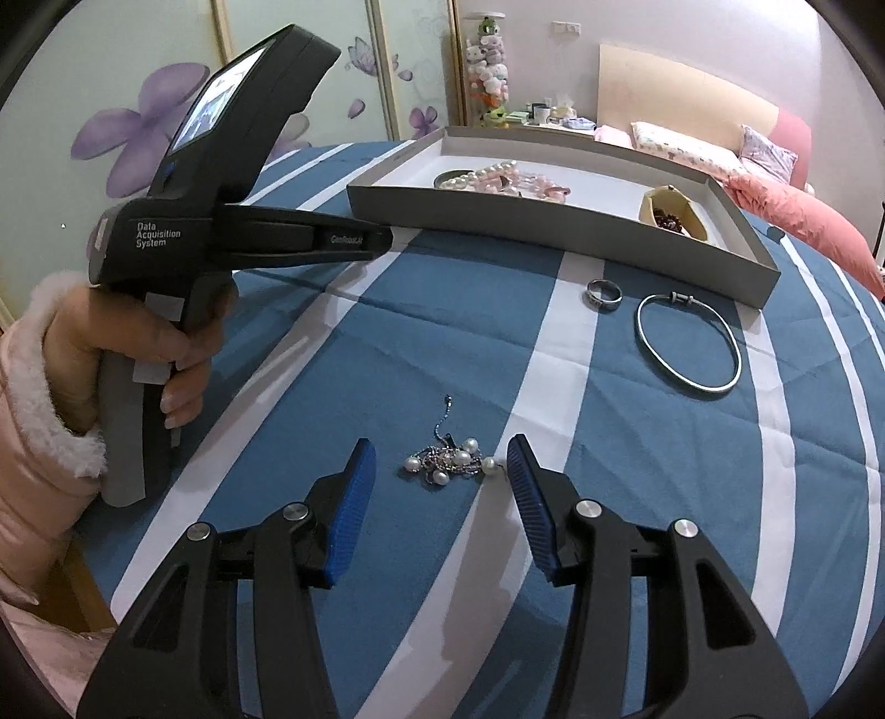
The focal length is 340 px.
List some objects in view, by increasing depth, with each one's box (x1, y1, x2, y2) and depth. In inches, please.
pearl bracelet: [403, 394, 498, 486]; 4.8 in
gray rectangular tray: [347, 127, 780, 309]; 7.1 in
beige pouch: [639, 185, 707, 242]; 7.8 in
pearl bracelet: [439, 160, 571, 204]; 10.8 in
plush toy: [483, 77, 503, 97]; 58.6 in

